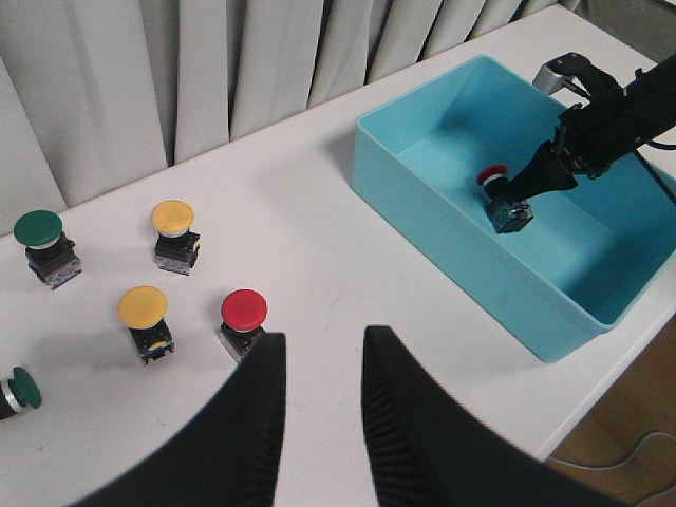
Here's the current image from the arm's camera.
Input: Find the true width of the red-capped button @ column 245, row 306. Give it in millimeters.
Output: about 38 millimeters
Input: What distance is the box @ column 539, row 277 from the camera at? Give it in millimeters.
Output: about 467 millimeters
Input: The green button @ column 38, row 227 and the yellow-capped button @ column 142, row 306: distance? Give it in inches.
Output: about 4.9 inches
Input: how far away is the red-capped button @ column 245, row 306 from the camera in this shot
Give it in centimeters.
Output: about 43.9 centimeters
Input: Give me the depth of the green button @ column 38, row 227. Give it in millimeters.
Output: about 457 millimeters
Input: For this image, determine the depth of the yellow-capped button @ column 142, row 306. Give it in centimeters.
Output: about 42.5 centimeters
